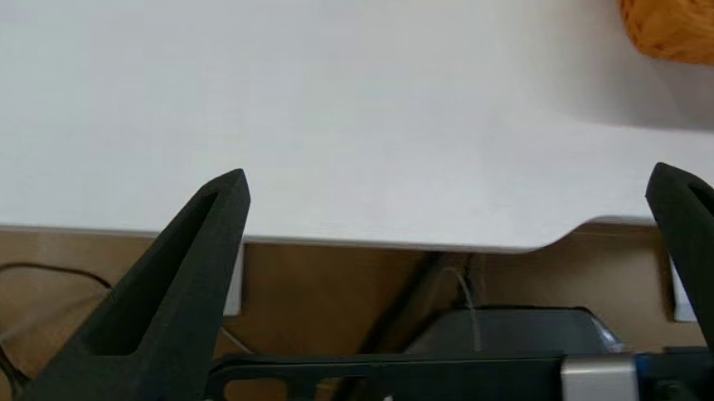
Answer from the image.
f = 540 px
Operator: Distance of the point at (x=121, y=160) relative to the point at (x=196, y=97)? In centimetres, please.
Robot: Around 5.5 centimetres, point to point.
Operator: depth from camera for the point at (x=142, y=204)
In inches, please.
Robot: Its depth is about 12.1 inches.
